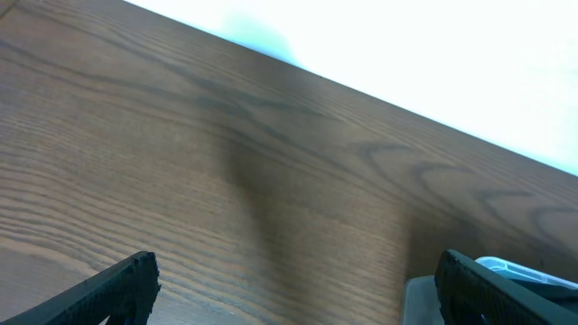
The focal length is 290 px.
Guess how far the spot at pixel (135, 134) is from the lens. 37.1 cm.
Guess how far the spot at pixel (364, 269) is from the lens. 37.2 cm.
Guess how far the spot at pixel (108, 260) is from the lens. 31.7 cm.
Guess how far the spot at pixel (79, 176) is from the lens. 34.0 cm.
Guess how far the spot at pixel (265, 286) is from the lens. 34.1 cm.
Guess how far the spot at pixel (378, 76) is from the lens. 43.2 cm.
